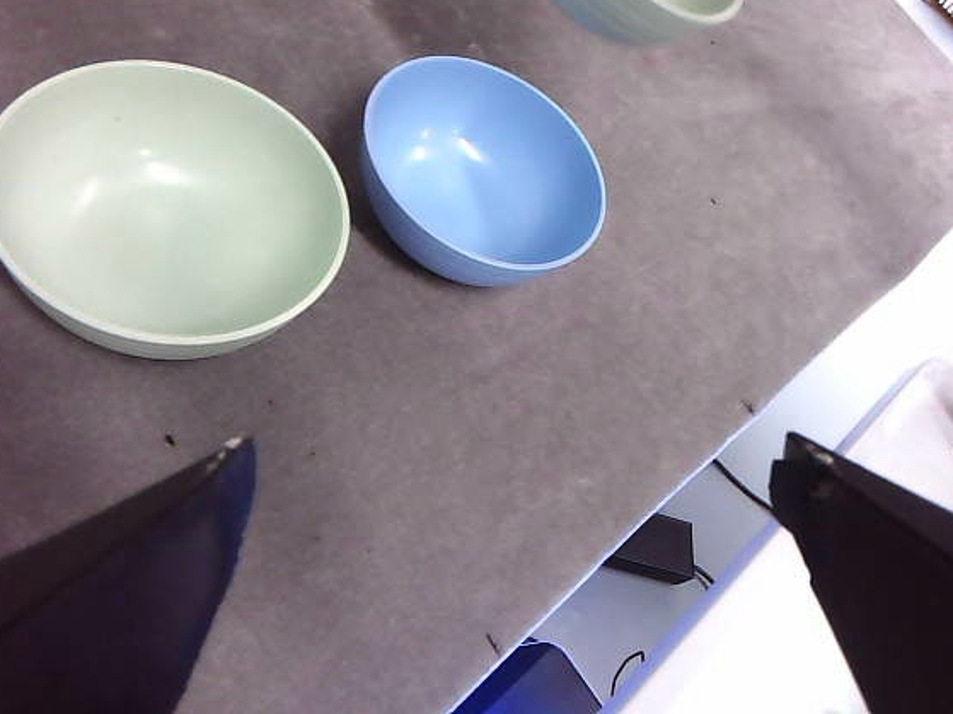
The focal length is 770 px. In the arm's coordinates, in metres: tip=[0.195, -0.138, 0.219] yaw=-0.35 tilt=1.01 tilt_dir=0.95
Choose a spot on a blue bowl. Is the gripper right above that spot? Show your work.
Blue bowl: at (483, 166)
Going straight down, the gripper lands at: (296, 672)
Error right in the image ≈ 0.062 m
Error up in the image ≈ 0.276 m
Image right, in the arm's axes = (cos(yaw), sin(yaw)) = (cos(-0.35), sin(-0.35)) = (0.939, -0.343)
Image up, in the arm's axes = (-sin(yaw), cos(yaw)) = (0.343, 0.939)
Move = error right × image right + error up × image up = 0.062 × (0.939, -0.343) + 0.276 × (0.343, 0.939) = (0.153, 0.238) m
Goal = tip + move = (0.195, -0.138) + (0.153, 0.238) = (0.348, 0.100) m
Length of the move = √(0.153² + 0.238²) = 0.283 m
Lined up (within 0.02 m)? 0.283 ≥ 0.02, so no
